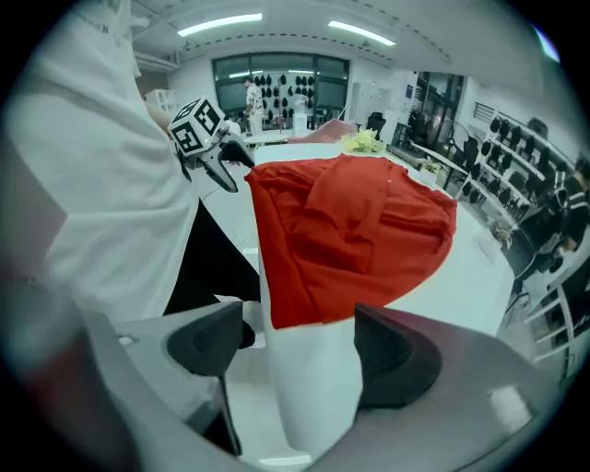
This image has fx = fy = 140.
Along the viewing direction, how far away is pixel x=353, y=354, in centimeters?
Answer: about 9.6 centimeters
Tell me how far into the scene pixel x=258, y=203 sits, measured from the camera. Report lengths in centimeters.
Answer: about 22.6 centimeters
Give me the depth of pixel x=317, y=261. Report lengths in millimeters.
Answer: about 165 millimeters
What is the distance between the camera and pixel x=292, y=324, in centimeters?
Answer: about 11.8 centimeters
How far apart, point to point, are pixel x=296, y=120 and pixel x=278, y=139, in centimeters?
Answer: about 257.3 centimeters
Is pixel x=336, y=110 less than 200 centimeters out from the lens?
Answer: no
